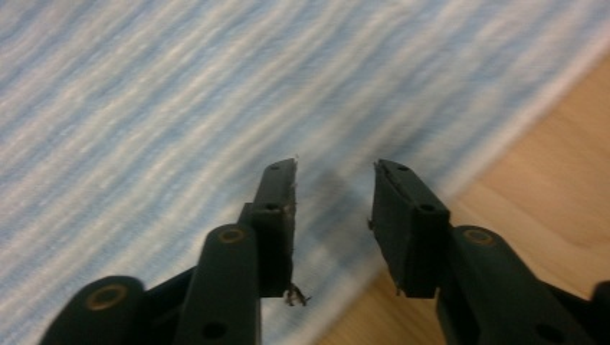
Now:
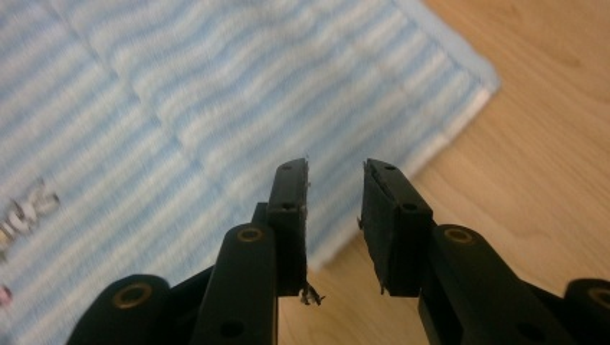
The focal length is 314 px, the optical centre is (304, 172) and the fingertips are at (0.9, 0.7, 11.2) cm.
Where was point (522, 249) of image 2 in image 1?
[582, 260]
